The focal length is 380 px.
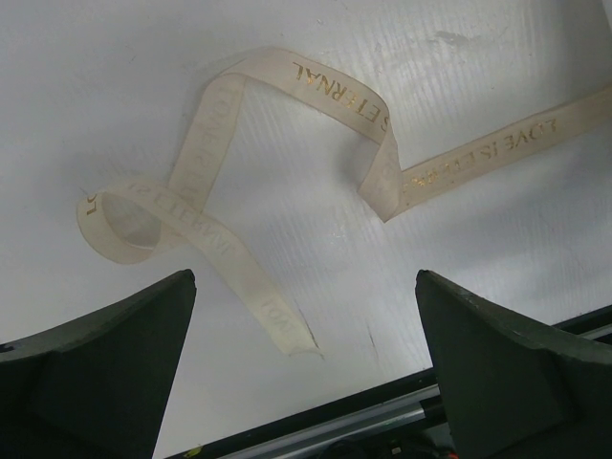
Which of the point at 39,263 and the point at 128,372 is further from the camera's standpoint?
the point at 39,263

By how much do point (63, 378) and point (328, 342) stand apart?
229 mm

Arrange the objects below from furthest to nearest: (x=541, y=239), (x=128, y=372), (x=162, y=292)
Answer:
1. (x=541, y=239)
2. (x=162, y=292)
3. (x=128, y=372)

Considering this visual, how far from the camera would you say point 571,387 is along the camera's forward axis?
6.2 centimetres

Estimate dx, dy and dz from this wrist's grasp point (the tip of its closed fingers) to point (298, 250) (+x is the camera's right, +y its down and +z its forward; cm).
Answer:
(-0.5, -0.7, 10.5)

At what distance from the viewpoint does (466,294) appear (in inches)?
4.46

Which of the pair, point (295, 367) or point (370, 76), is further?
point (295, 367)

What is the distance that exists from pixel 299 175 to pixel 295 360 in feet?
0.47

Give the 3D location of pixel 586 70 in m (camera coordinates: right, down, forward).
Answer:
(0.167, -0.099, 0.223)

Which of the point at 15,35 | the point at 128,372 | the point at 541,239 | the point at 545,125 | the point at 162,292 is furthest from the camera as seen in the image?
the point at 541,239

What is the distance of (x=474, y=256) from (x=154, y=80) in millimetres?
236

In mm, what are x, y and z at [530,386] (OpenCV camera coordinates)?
(44, 30, 73)

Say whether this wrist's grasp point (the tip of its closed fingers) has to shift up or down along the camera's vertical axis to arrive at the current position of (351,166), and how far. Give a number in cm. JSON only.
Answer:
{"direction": "up", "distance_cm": 6.0}

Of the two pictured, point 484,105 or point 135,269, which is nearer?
point 484,105

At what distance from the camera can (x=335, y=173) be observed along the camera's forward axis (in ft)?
0.78

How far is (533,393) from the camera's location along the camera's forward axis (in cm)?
7.2

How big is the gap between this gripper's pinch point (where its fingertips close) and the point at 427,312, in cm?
4.8

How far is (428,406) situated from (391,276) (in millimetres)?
133

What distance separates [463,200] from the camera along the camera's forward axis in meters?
0.25

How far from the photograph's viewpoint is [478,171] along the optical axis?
242 millimetres

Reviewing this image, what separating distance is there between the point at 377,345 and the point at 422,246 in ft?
0.28

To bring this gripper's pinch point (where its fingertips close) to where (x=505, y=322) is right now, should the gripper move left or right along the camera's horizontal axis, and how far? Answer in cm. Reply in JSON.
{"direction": "right", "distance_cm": 4.9}

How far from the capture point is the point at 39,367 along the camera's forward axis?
0.06 meters

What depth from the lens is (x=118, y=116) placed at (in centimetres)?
21.6

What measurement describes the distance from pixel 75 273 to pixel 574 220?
34.5 cm

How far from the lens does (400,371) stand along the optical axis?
0.30m

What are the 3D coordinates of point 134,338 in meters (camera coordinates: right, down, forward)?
(-0.046, 0.027, 0.098)
